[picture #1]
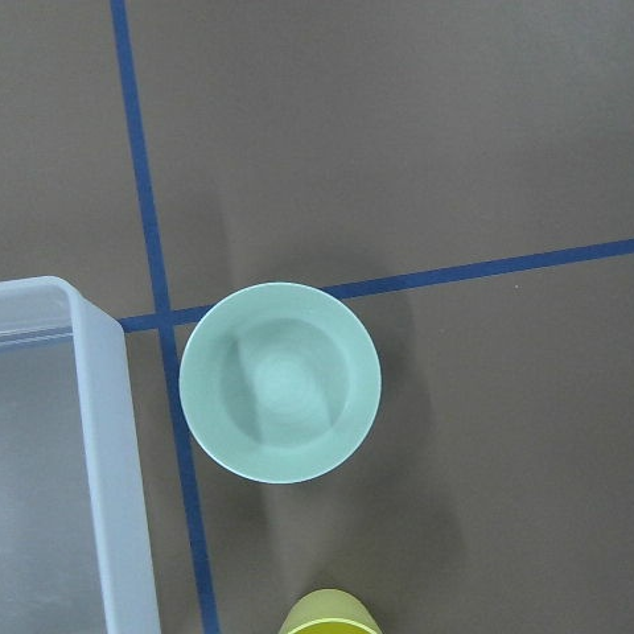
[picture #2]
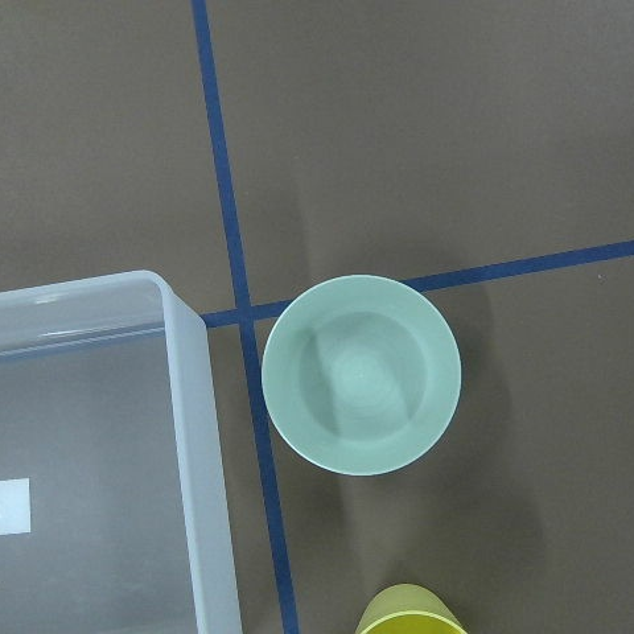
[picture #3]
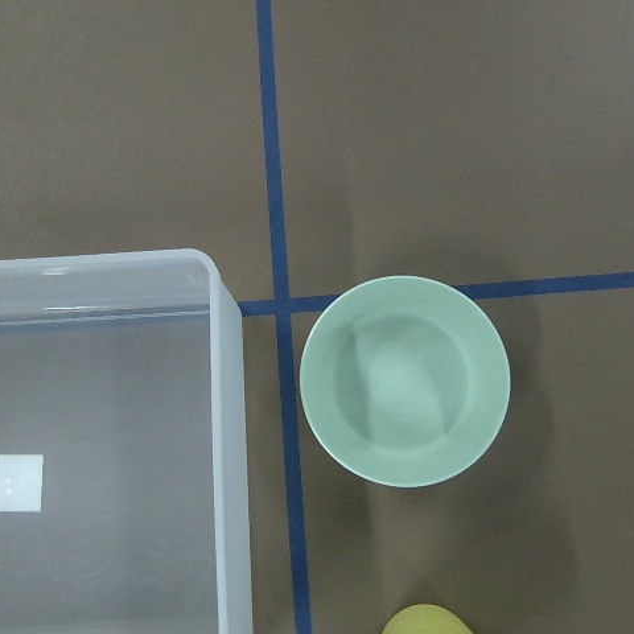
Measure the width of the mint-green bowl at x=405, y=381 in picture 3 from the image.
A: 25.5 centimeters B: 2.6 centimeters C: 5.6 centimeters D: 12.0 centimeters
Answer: D
